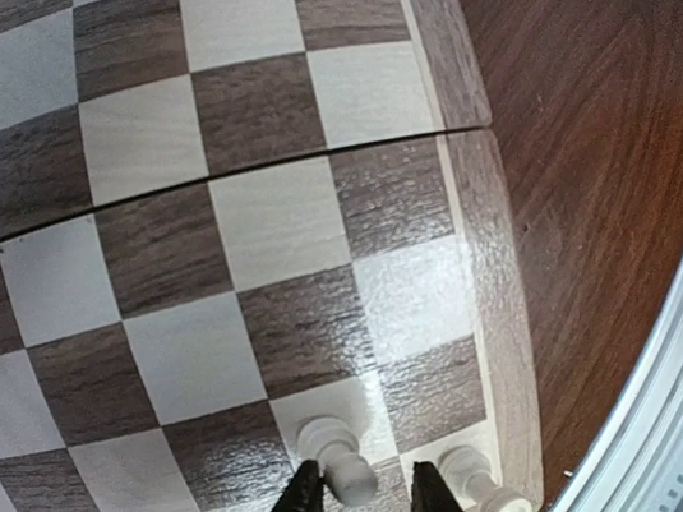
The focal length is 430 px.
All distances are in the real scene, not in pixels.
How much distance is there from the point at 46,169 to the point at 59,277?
0.091 feet

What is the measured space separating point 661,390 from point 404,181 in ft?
0.624

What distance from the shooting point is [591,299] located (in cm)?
16.1

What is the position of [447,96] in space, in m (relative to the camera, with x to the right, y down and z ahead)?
(0.030, -0.045, 0.114)

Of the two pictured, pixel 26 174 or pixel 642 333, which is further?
pixel 642 333

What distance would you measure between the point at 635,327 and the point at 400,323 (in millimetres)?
135

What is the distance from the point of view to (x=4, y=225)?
8.9cm

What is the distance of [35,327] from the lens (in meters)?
0.093

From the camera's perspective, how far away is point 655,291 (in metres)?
0.172

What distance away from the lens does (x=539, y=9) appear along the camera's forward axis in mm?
149

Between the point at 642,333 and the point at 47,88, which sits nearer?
the point at 47,88

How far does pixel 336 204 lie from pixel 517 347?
0.234 feet

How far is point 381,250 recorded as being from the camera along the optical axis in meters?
0.112

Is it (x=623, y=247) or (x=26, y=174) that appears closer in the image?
(x=26, y=174)

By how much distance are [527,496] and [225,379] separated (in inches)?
4.54

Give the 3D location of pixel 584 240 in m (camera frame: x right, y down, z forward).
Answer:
(0.100, -0.006, 0.158)

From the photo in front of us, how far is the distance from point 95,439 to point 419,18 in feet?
0.490

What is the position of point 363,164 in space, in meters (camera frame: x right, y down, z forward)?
(0.006, -0.024, 0.110)

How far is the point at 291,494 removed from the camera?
3.01 inches

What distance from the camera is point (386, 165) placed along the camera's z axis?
0.111 m

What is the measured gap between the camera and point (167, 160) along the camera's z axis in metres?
0.099
